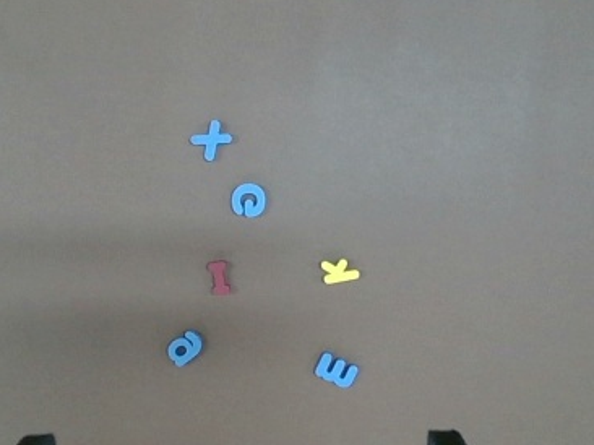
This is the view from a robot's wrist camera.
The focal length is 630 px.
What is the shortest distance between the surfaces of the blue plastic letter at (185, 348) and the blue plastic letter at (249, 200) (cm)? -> 11.7 cm
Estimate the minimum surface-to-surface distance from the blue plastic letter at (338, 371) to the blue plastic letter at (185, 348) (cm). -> 10.9 cm
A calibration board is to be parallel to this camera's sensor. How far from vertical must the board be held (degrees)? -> 85°
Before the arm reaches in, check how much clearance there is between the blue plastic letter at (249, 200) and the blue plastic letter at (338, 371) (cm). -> 14.4 cm
